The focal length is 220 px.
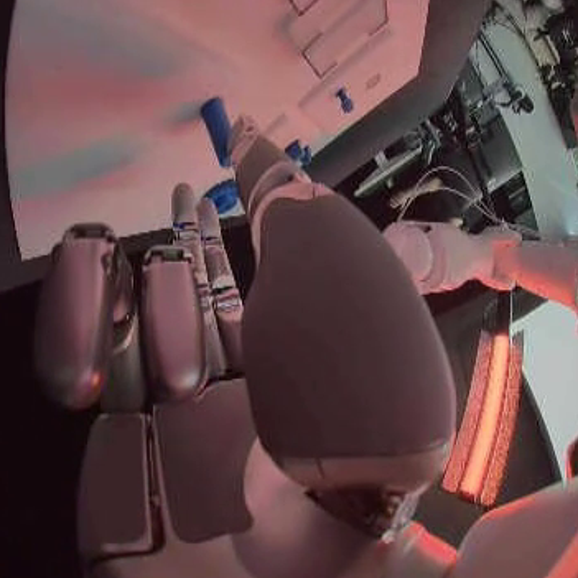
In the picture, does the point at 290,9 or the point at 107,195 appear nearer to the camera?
the point at 290,9

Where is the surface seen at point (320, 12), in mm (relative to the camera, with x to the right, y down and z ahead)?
(24, -133, 91)

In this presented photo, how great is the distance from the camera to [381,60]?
17.8 cm

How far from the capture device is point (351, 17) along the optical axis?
0.321 ft

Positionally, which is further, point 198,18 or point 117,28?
point 198,18

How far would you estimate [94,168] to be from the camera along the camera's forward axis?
107 mm

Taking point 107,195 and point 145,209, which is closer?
point 107,195

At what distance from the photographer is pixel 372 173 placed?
1590 mm

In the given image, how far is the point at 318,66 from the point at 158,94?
0.378 feet

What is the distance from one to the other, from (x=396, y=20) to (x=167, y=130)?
22.1cm

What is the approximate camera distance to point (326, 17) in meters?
0.10

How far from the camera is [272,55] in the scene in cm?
12.2

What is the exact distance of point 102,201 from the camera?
145 mm

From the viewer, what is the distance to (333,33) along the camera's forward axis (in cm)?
10.7

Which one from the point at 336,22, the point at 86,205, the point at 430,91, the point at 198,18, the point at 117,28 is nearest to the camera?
the point at 117,28

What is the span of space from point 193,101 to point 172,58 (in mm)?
36

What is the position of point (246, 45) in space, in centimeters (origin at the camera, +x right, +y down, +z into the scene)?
(-2.5, -12.4, 10.4)

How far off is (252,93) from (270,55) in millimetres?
33

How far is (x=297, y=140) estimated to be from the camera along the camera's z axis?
25.5 cm

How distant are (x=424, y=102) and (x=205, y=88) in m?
0.52

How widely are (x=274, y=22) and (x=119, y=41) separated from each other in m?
0.09

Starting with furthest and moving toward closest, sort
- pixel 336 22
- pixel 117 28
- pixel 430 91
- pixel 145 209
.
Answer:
pixel 430 91
pixel 145 209
pixel 336 22
pixel 117 28

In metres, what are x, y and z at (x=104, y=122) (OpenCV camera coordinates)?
(-0.110, -0.076, 0.087)
